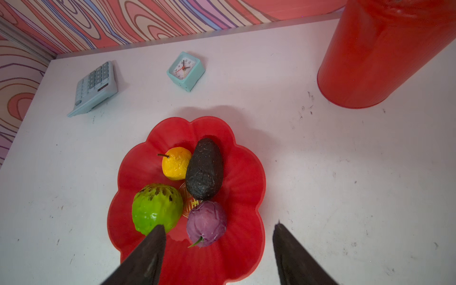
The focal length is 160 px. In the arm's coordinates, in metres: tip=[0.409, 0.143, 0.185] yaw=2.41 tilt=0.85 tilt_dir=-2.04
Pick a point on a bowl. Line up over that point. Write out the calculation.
Bowl: at (246, 197)
Going straight down, the gripper lands at: (246, 215)
Error right in the picture ≈ 0.001 m
Error up in the picture ≈ 0.023 m
Picture right, in the arm's axes = (cos(yaw), sin(yaw)) = (cos(2.41), sin(2.41)) = (-0.744, 0.668)
Picture up, in the arm's axes = (-sin(yaw), cos(yaw)) = (-0.668, -0.744)
Move = error right × picture right + error up × picture up = 0.001 × (-0.744, 0.668) + 0.023 × (-0.668, -0.744) = (-0.016, -0.016) m
New position = tip + move = (0.409, 0.143) + (-0.016, -0.016) = (0.393, 0.127) m
Length of the move = √((-0.016)² + (-0.016)²) = 0.023 m
Lined up to begin with (within 0.02 m)? 0.023 ≥ 0.02, so no
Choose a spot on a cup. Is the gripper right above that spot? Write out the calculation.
Cup: at (385, 54)
Going straight down, the gripper lands at: (246, 215)
Error right in the picture ≈ 0.160 m
Error up in the picture ≈ 0.149 m
Picture right, in the arm's axes = (cos(yaw), sin(yaw)) = (cos(2.41), sin(2.41)) = (-0.744, 0.668)
Picture up, in the arm's axes = (-sin(yaw), cos(yaw)) = (-0.668, -0.744)
Move = error right × picture right + error up × picture up = 0.160 × (-0.744, 0.668) + 0.149 × (-0.668, -0.744) = (-0.219, -0.004) m
New position = tip + move = (0.409, 0.143) + (-0.219, -0.004) = (0.190, 0.139) m
Length of the move = √((-0.219)² + (-0.004)²) = 0.219 m
Lined up (within 0.02 m)? 0.219 ≥ 0.02, so no
